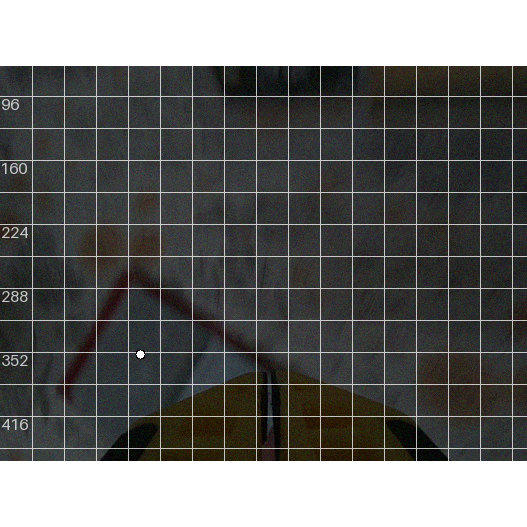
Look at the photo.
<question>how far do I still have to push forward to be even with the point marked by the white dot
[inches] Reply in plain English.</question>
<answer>4.0 inches along the approach axis.</answer>
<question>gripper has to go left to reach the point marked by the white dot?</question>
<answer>Yep</answer>
